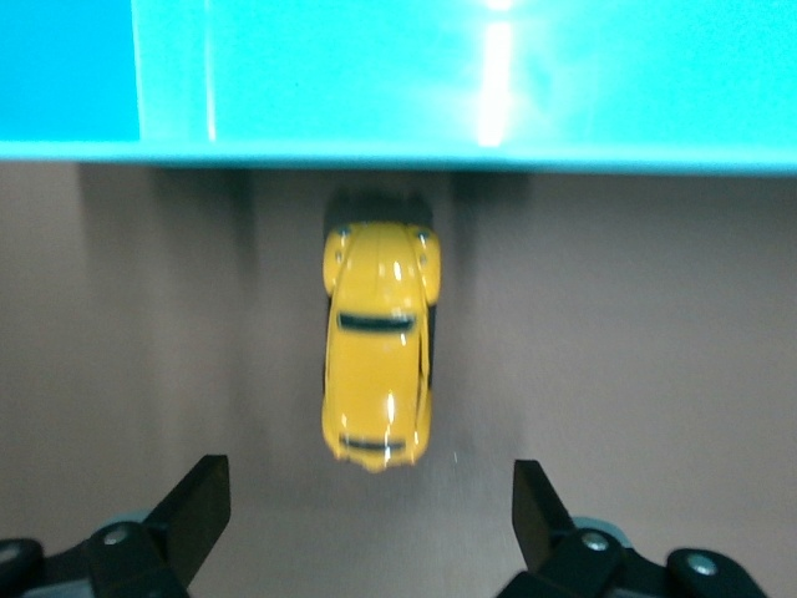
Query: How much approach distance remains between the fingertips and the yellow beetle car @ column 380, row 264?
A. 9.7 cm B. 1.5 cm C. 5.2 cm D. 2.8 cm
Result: D
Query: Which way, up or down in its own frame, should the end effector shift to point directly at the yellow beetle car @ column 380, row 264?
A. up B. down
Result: A
